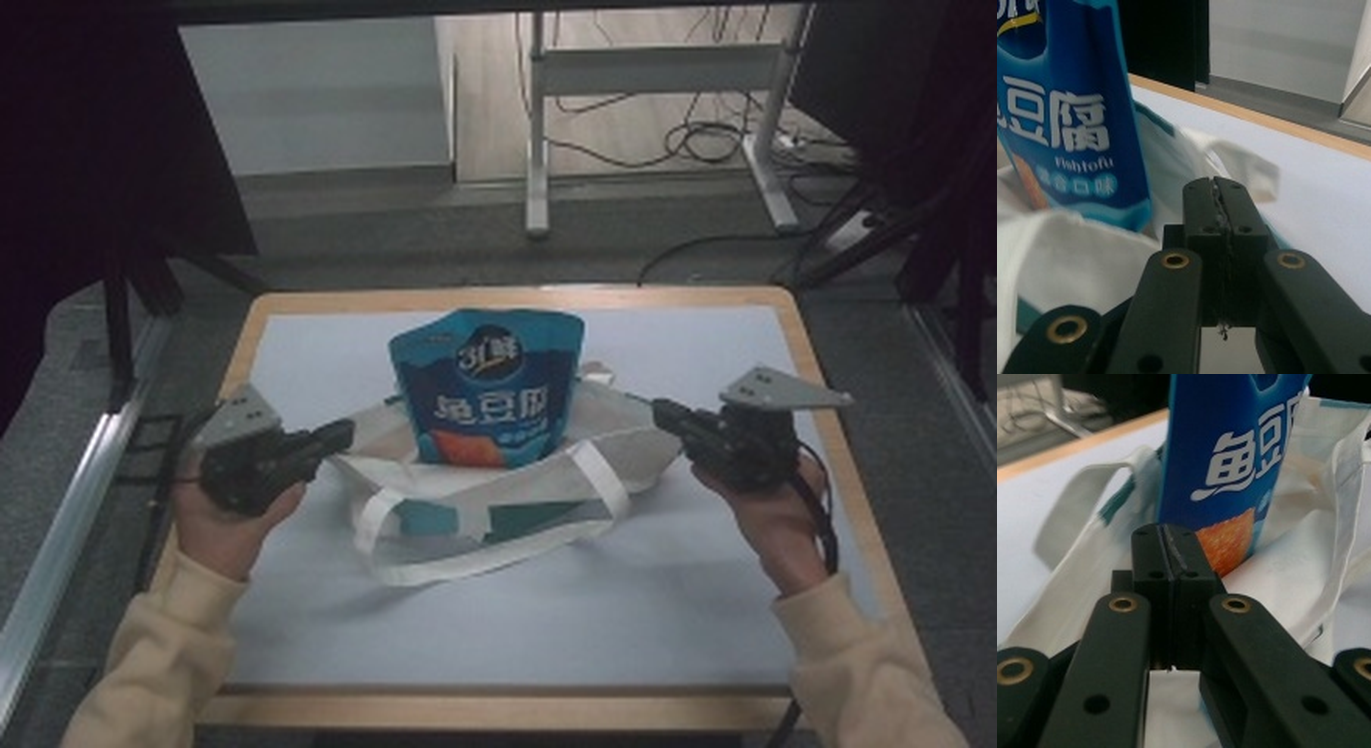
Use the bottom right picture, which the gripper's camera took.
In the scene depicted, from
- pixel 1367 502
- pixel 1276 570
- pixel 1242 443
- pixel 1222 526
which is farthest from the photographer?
pixel 1367 502

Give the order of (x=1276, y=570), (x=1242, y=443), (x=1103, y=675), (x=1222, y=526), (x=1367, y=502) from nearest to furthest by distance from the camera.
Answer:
(x=1103, y=675)
(x=1242, y=443)
(x=1222, y=526)
(x=1276, y=570)
(x=1367, y=502)

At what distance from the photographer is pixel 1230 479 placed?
0.628 feet

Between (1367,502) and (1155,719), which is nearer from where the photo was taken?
(1155,719)

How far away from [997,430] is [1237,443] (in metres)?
2.02

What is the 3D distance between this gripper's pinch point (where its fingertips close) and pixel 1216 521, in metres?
0.11

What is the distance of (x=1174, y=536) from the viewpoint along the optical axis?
111 mm

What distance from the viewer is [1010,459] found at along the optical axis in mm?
1584

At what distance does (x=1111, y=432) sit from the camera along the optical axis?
1.790ft

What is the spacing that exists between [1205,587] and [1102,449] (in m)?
0.43

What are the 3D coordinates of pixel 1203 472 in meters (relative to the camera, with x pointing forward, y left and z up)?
(0.178, -0.009, 0.046)

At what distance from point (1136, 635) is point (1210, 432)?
4.94 inches

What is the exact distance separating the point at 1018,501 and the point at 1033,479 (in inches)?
1.89

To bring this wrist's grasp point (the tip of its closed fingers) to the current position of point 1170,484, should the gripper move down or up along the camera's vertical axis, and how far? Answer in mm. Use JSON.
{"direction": "up", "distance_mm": 34}

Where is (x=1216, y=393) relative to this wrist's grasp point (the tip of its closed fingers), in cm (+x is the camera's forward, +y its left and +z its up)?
(4.3, -2.4, 6.9)

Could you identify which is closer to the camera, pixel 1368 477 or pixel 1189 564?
pixel 1189 564

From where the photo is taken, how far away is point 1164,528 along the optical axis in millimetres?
122

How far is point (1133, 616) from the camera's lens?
0.07 meters

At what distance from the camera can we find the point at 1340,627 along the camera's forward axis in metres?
0.31

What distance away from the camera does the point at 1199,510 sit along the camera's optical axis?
0.19 m

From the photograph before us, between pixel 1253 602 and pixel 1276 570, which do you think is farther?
pixel 1276 570

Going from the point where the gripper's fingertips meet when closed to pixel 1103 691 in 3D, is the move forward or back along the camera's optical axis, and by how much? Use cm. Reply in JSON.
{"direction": "back", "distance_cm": 5.4}

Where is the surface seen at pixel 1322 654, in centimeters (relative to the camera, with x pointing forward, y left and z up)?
(28.5, -10.8, -7.5)

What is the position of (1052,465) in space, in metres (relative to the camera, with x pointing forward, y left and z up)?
(0.425, 0.173, 0.126)

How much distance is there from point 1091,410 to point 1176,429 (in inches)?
87.36

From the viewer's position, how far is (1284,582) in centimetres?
26.8

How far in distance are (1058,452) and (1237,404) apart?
0.38m
